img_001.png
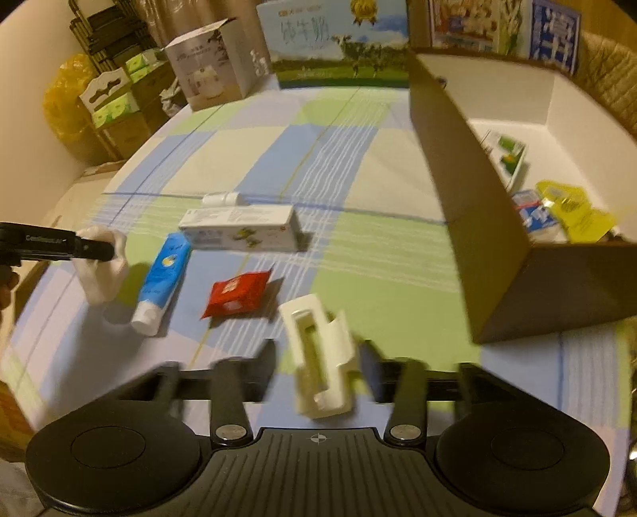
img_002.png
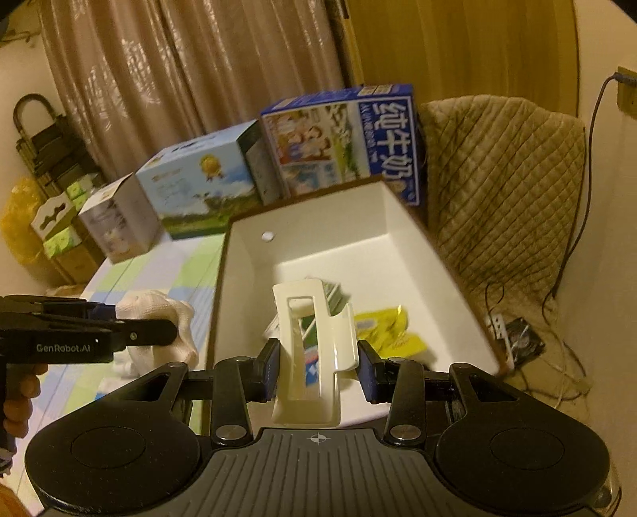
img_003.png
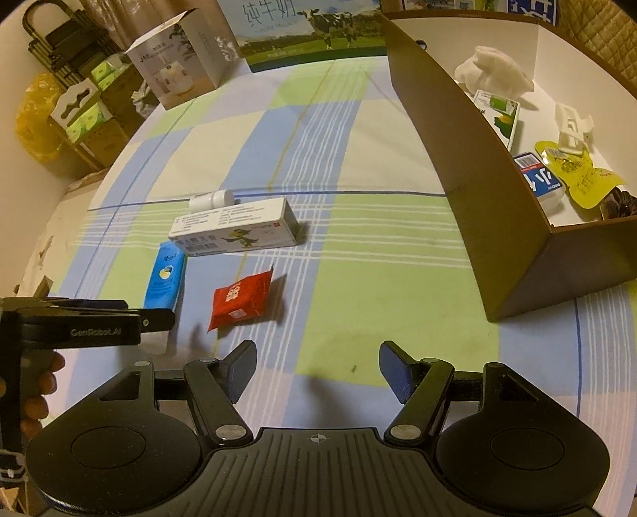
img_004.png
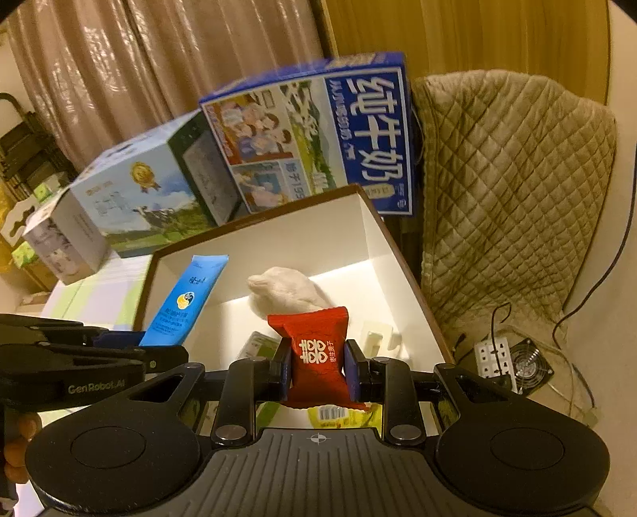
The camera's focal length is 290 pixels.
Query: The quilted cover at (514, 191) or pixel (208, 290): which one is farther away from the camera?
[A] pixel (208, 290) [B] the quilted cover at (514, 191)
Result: B
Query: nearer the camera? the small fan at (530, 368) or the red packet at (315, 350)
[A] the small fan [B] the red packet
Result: B
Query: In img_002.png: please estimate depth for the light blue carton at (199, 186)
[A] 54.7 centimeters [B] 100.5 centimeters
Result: A
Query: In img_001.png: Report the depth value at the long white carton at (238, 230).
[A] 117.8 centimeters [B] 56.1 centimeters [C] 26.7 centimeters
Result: C
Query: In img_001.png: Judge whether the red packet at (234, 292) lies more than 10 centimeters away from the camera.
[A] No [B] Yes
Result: B
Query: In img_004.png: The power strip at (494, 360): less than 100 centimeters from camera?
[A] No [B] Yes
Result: B
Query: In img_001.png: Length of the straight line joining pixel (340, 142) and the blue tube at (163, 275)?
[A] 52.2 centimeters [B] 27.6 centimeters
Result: B
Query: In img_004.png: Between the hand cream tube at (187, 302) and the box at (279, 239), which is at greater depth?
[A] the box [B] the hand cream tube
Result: A
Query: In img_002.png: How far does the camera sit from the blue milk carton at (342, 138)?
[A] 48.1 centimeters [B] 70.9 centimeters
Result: A
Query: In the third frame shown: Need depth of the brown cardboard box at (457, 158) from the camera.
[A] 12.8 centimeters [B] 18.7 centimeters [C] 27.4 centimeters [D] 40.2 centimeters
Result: B
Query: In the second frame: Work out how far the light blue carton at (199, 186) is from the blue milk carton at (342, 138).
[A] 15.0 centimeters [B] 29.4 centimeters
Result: B
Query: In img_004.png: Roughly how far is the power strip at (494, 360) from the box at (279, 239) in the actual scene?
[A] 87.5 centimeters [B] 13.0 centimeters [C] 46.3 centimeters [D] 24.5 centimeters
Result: C
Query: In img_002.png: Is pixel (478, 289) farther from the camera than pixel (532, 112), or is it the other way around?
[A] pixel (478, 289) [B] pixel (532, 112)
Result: A
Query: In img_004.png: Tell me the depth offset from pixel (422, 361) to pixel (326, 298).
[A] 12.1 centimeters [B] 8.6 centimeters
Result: A
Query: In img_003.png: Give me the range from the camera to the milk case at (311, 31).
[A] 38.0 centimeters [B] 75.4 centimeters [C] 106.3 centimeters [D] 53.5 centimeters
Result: A
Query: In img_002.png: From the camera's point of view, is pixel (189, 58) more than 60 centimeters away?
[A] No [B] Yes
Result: B
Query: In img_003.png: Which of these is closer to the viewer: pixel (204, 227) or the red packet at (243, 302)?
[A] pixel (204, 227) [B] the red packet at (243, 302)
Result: B
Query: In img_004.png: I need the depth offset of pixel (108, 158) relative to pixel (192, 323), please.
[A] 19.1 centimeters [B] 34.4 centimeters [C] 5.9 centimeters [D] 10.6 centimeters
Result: A
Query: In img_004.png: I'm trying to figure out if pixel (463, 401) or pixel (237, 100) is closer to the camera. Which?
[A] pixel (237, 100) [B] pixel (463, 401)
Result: B
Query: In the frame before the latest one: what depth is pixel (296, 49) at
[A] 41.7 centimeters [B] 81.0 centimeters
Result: A
